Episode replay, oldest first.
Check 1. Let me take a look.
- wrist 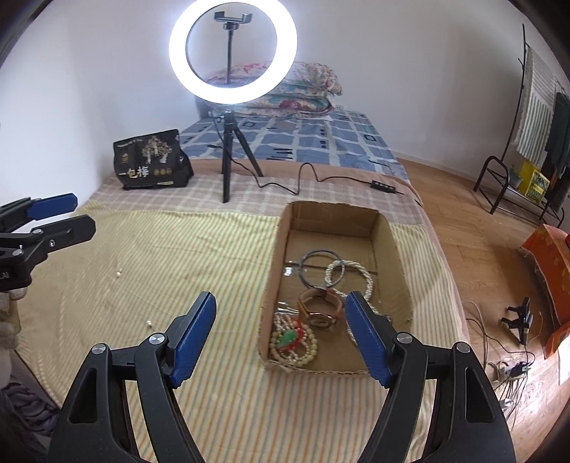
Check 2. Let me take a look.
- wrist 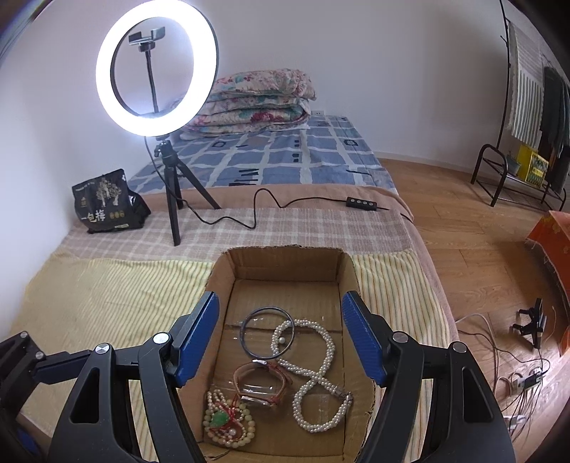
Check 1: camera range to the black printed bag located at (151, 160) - 48.0 cm.
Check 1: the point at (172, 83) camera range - 76.8 cm.
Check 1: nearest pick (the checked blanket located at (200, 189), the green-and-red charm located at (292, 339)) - The green-and-red charm.
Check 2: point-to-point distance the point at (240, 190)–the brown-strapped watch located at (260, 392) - 44.7 cm.
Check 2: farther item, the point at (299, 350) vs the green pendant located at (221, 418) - The point at (299, 350).
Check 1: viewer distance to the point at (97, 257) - 34.0 cm.
